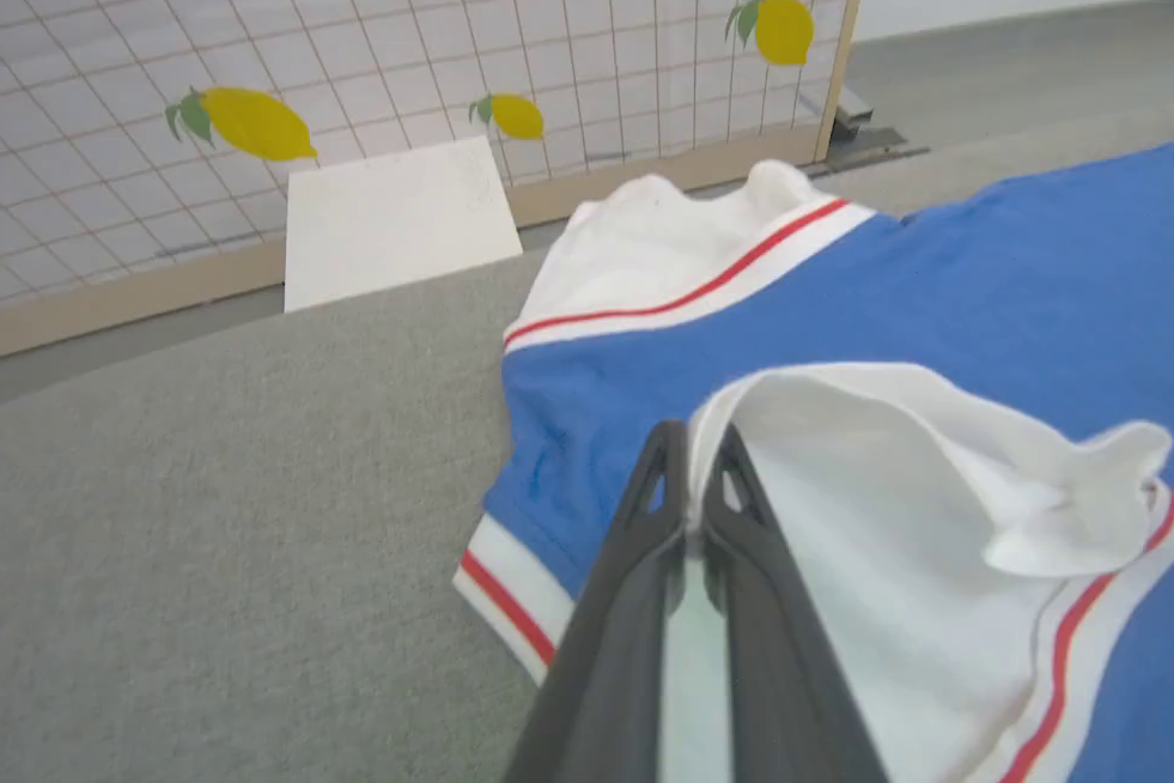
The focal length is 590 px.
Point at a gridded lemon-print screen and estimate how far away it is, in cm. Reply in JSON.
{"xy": [267, 95], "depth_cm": 52.6}
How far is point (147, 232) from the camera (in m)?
0.582
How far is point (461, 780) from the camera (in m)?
0.136
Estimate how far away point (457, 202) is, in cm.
57.3
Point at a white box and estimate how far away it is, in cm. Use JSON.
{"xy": [399, 220], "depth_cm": 55.7}
